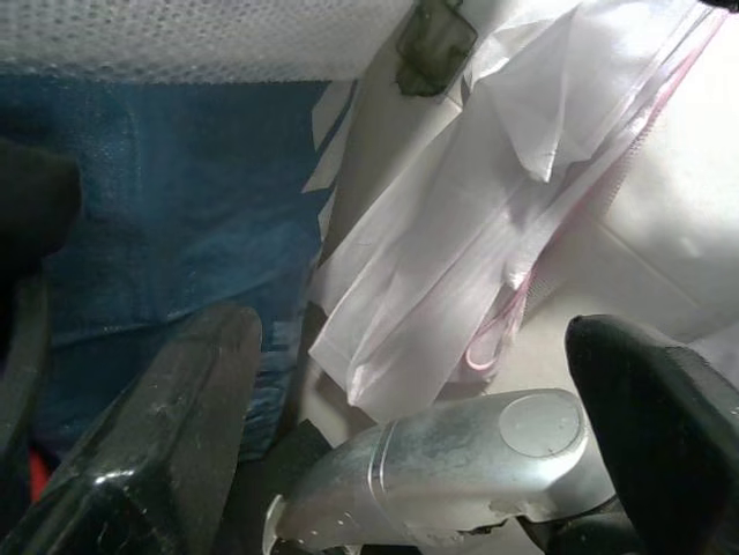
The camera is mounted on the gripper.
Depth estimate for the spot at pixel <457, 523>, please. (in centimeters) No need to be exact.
approximately 33 centimeters
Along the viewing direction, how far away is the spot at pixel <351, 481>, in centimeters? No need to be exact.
approximately 38 centimeters
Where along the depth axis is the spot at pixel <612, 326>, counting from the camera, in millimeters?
approximately 89 millimeters
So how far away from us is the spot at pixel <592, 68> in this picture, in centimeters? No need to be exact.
approximately 39 centimeters
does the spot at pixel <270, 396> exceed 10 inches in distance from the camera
yes
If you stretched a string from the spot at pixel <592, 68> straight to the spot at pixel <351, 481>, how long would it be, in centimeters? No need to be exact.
approximately 39 centimeters
